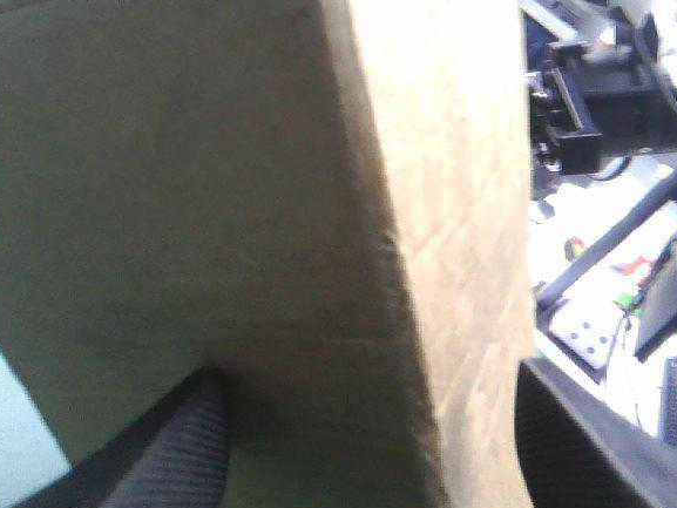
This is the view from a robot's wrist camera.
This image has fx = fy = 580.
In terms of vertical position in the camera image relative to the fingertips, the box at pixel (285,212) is further up.
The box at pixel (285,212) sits 5 cm from the gripper's fingertips.
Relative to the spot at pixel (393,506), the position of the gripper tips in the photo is higher.
